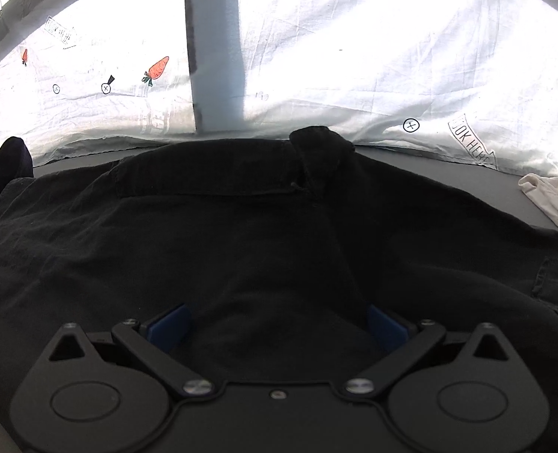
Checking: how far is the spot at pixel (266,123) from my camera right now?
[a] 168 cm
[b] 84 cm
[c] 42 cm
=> [c]
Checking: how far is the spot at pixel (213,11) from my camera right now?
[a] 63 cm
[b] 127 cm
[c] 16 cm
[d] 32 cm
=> [d]
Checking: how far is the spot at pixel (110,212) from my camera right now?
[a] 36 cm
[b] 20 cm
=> [b]
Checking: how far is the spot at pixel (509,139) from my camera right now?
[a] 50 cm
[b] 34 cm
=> [b]
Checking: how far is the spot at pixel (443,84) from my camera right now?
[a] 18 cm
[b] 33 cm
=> [b]
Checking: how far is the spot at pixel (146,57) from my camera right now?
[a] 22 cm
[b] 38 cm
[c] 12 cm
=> [b]
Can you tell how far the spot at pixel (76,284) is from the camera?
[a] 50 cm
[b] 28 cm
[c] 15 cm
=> [c]
